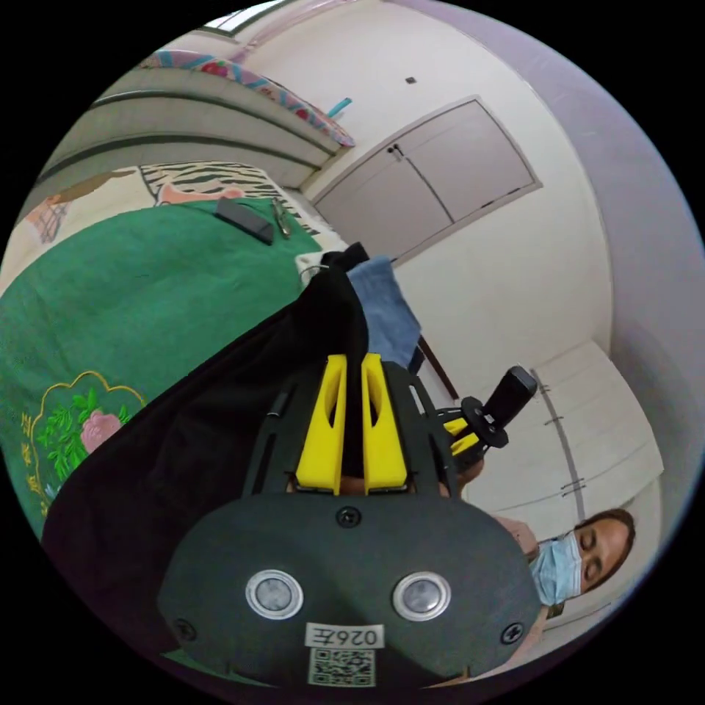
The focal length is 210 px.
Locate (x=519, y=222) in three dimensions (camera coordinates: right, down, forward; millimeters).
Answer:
(1836, -1515, 1562)

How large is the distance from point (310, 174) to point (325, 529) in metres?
2.823

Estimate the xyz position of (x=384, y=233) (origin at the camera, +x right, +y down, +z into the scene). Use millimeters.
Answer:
(343, -1465, 2183)

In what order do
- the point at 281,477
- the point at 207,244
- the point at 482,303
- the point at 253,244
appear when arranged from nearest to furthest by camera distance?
the point at 281,477 → the point at 207,244 → the point at 253,244 → the point at 482,303

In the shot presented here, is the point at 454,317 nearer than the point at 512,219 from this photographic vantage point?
No

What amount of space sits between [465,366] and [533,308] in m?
1.338

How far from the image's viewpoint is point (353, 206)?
6.717 feet

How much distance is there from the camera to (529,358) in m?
2.511

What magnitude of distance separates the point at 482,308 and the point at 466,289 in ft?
1.122

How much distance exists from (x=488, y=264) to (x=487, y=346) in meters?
1.187

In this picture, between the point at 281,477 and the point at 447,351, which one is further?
the point at 447,351

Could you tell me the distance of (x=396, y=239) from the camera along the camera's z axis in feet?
7.189

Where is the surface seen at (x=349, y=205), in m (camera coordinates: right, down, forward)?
(-0.065, -1.788, 2.043)

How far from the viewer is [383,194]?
188.1 centimetres

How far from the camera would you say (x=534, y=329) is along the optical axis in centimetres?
222.6

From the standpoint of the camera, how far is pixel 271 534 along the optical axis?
41 mm

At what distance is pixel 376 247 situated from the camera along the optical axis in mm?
2315

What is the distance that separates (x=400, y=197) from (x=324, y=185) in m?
0.901

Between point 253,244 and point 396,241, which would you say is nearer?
point 253,244

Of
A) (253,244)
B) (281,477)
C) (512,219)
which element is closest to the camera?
(281,477)

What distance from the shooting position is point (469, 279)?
2.175m

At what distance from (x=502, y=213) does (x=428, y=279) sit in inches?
47.88

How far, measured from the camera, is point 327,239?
753mm
